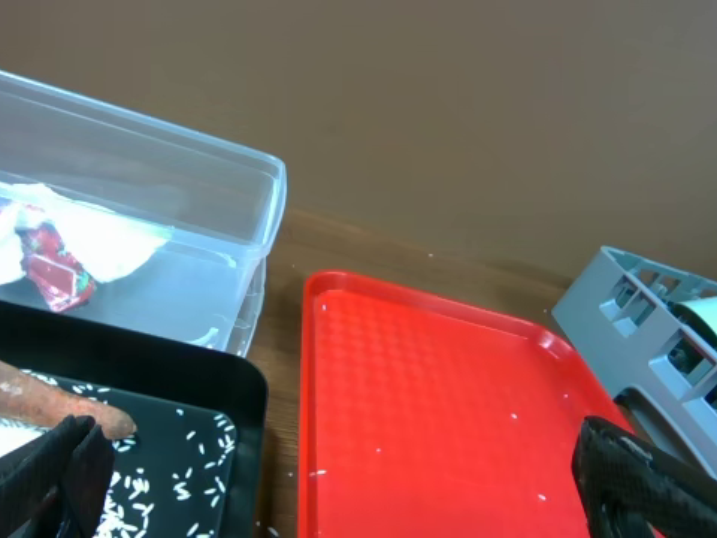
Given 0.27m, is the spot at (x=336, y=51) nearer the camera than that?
No
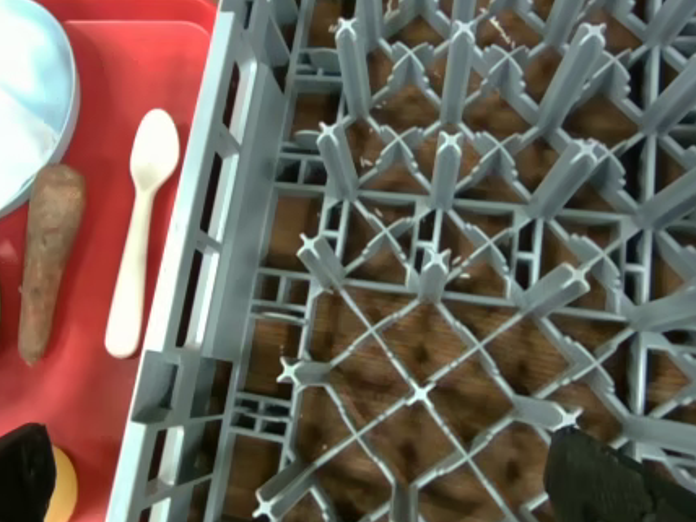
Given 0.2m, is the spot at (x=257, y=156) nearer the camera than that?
No
